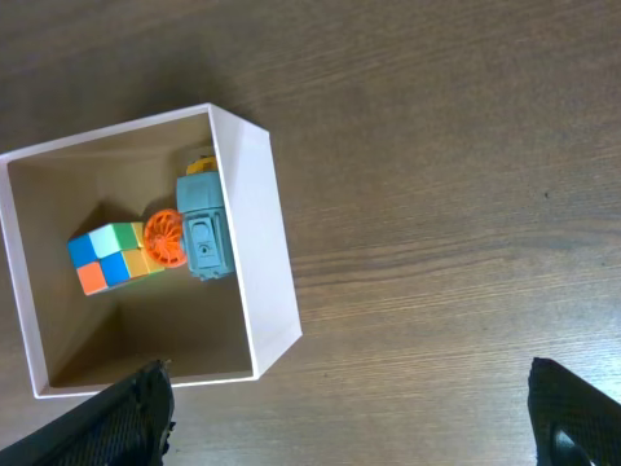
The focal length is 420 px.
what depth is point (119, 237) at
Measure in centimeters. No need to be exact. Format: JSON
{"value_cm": 37}
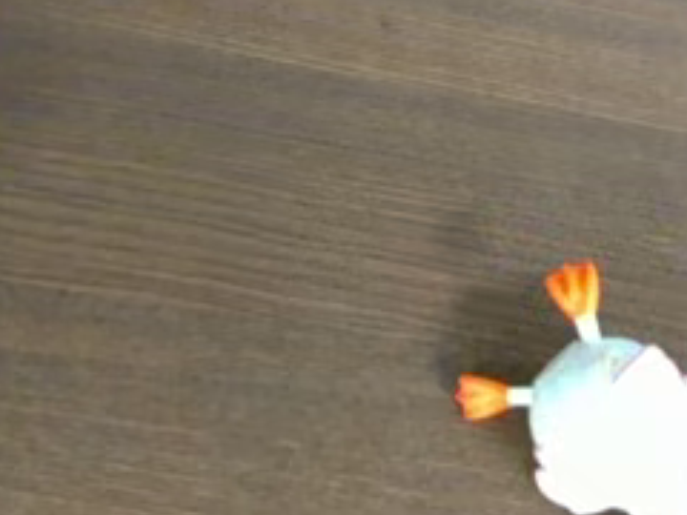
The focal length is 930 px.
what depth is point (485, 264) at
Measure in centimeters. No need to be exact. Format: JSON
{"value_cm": 35}
